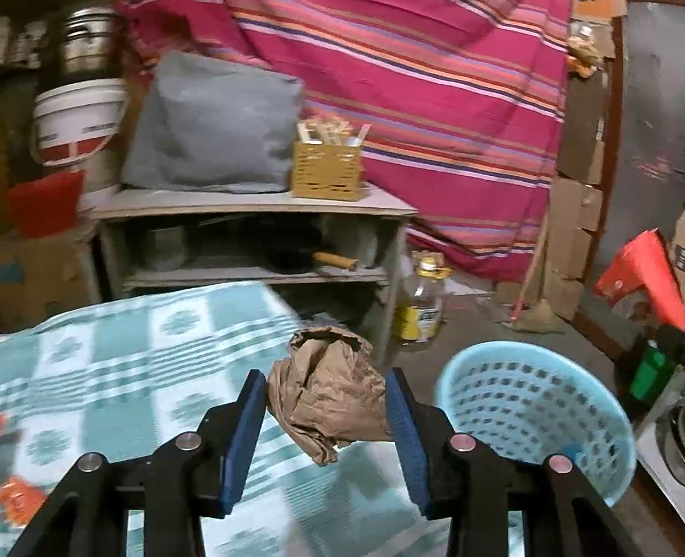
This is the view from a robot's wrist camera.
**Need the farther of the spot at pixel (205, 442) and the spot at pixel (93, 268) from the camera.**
The spot at pixel (93, 268) is deeper.

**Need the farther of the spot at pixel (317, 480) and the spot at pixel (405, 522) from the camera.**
The spot at pixel (317, 480) is deeper.

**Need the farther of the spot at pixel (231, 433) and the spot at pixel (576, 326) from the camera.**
The spot at pixel (576, 326) is deeper.

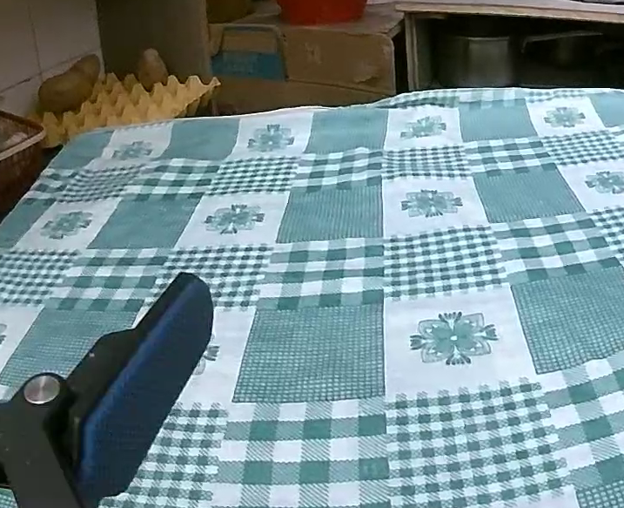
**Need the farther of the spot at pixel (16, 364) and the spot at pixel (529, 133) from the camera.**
The spot at pixel (529, 133) is deeper.

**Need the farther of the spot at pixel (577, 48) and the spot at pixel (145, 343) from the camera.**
The spot at pixel (577, 48) is deeper.

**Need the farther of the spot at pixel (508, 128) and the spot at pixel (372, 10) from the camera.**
The spot at pixel (372, 10) is deeper.

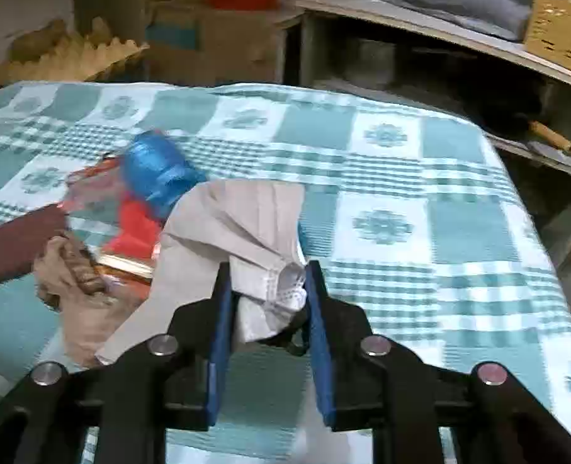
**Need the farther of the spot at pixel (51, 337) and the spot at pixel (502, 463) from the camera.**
The spot at pixel (51, 337) is deeper.

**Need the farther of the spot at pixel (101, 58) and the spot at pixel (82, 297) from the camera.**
The spot at pixel (101, 58) is deeper.

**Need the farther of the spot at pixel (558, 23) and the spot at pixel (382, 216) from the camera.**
The spot at pixel (558, 23) is deeper.

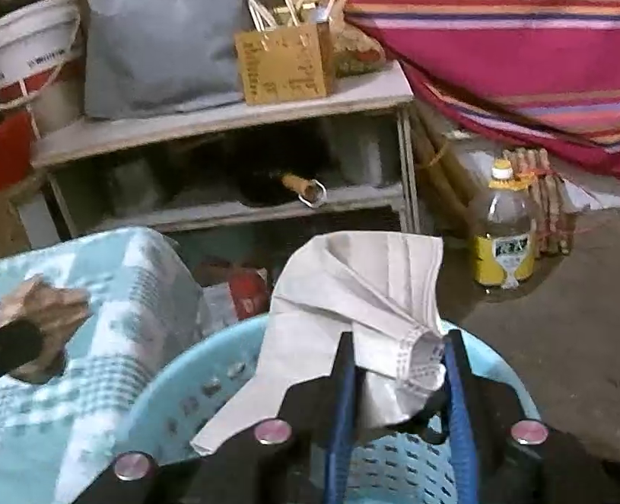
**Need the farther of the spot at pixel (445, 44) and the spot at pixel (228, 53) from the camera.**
The spot at pixel (445, 44) is deeper.

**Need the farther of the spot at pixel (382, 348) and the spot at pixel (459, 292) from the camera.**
The spot at pixel (459, 292) is deeper.

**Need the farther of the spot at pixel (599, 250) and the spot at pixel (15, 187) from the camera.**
The spot at pixel (599, 250) is deeper.

